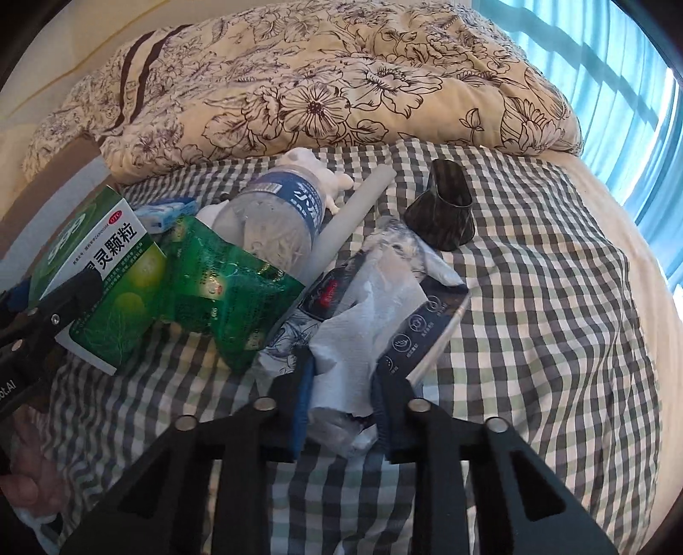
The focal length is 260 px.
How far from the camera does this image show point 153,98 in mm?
401

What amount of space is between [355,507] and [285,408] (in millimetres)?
83

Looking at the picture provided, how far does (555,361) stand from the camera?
0.126m

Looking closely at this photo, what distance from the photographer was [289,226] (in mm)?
142

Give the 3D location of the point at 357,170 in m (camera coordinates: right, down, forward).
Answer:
(0.018, -0.125, 0.264)

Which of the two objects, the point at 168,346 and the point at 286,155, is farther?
the point at 286,155

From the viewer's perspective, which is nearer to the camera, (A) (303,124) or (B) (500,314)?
(B) (500,314)

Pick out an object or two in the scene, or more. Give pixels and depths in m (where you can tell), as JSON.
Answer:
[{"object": "cloth", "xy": [534, 265], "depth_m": 0.176}, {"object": "checked bedsheet", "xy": [534, 299], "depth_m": 0.162}, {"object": "box", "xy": [107, 273]}, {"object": "packet", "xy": [226, 295], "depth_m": 0.128}]

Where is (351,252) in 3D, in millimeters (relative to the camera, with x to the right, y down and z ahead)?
(8, -26, 201)

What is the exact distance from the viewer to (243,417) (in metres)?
0.068

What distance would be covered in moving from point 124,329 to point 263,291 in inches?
3.91

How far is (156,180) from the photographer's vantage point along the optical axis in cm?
31.5

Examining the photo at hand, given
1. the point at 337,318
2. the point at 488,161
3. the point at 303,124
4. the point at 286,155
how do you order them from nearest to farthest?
the point at 337,318 < the point at 286,155 < the point at 488,161 < the point at 303,124

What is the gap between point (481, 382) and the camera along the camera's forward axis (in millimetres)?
135

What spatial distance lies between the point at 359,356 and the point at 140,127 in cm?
56.3

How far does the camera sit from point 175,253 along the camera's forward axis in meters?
0.127

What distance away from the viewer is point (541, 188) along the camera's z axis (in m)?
0.223

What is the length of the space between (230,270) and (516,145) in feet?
1.202
